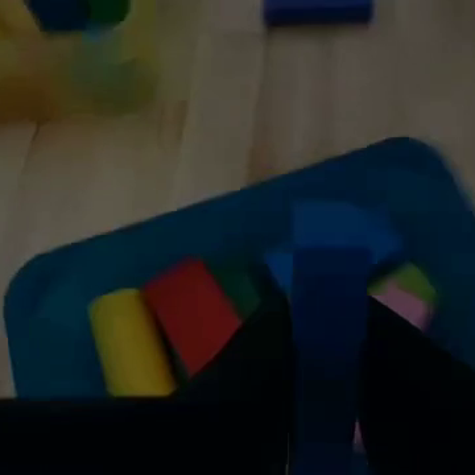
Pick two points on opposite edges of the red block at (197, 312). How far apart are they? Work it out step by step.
Physical size ≈ 2.9 cm
Edges: (165, 331), (225, 296)
Size in pixels = √((225 − 165)² + (331 − 296)²) = 69 px
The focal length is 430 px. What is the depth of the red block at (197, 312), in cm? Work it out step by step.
Distance from the camera = focal length × physical size ÷ size in pixels = 430 × 2.9 ÷ 69 = 18.1 cm
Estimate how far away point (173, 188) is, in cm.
25.5
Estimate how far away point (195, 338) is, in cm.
17.8
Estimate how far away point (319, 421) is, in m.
0.078
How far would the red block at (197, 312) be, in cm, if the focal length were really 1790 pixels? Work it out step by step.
Distance from the camera = focal length × physical size ÷ size in pixels = 1790 × 2.9 ÷ 69 = 75.2 cm
